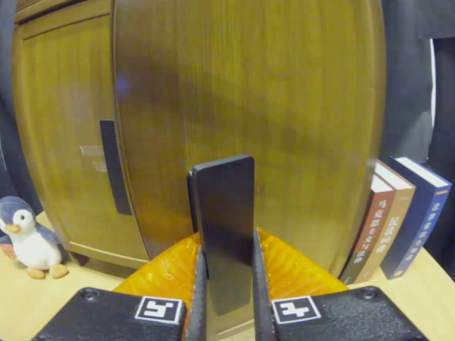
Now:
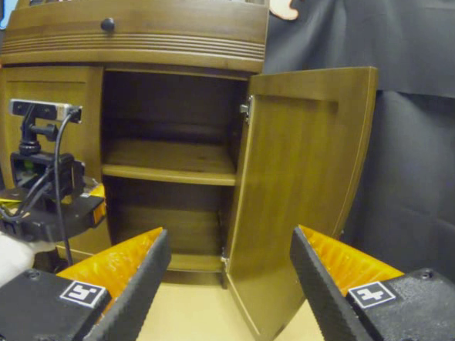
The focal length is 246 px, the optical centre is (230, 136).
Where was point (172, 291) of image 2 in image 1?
hidden
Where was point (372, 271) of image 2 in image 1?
on the gripper
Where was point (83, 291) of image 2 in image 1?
on the gripper
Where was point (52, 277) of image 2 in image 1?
on the gripper
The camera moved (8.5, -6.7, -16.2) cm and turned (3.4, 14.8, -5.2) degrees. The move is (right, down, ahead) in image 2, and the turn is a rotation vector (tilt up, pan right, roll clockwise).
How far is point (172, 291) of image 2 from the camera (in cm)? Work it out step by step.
Same point in image 1: hidden, so can't triangulate
Estimated depth ≈ 52.3 cm
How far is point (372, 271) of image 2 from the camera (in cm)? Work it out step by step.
Same point in image 1: it moves with the camera, so can't triangulate
Estimated depth ≈ 8.4 cm
